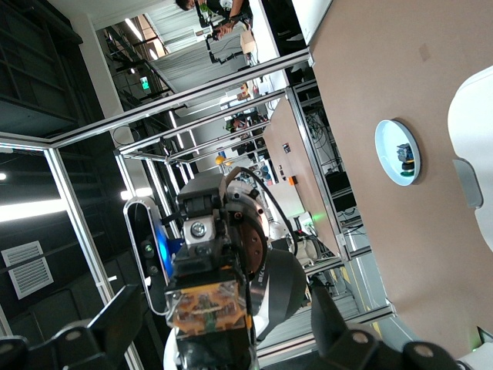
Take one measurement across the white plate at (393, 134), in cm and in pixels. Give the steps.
Real span ~ 17.5 cm
Edge pixels: (387, 120), (408, 184)
Span in the image = sqrt((408 - 387)**2 + (184 - 120)**2) = 67 px
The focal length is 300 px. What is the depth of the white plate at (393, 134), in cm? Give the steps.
Distance = focal length * real span / span in the image = 300 * 17.5 / 67 = 78.4 cm
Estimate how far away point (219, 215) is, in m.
0.182
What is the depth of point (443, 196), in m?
0.678
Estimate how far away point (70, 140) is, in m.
1.241
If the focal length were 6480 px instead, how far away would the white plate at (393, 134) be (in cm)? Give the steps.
Distance = focal length * real span / span in the image = 6480 * 17.5 / 67 = 1692.5 cm
